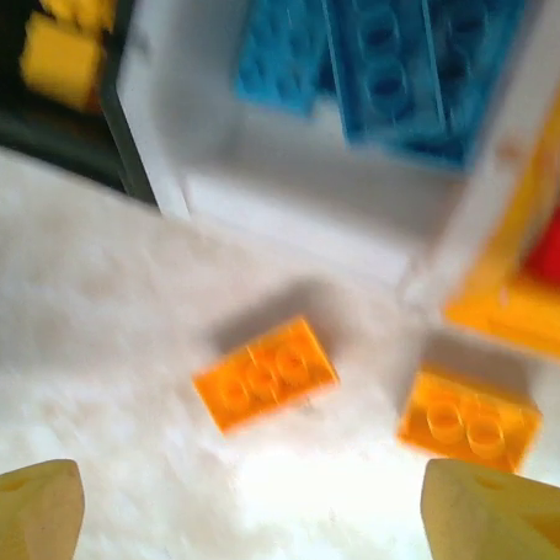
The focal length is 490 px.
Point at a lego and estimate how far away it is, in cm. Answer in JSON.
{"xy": [282, 366], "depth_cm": 21.7}
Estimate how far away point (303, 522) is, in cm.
25.0
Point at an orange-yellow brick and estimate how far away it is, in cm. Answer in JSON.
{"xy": [472, 421], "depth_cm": 19.2}
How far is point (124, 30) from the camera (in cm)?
15.1
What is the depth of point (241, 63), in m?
0.19
